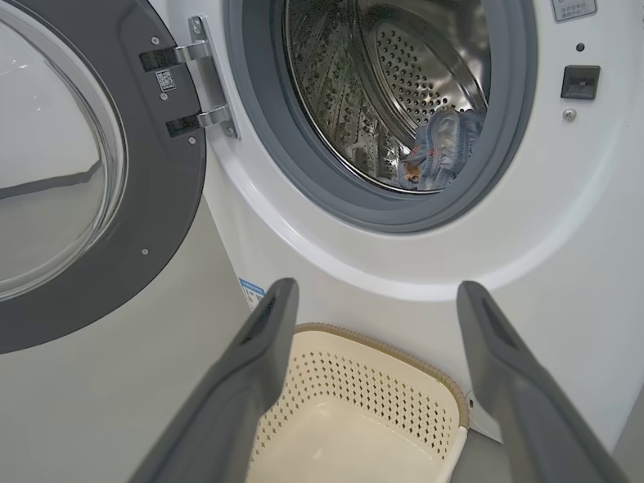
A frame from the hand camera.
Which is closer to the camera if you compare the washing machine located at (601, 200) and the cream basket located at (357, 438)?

That's the washing machine.

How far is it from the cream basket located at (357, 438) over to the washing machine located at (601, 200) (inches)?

approx 17.2 inches

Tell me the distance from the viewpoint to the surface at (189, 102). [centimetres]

The camera is 46.1 centimetres from the surface at (189, 102).

